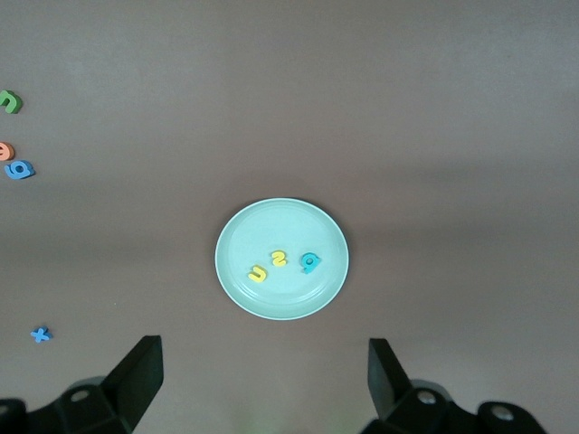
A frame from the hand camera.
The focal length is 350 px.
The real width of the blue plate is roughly 19.6 centimetres.
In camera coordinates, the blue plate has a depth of 55.3 centimetres.
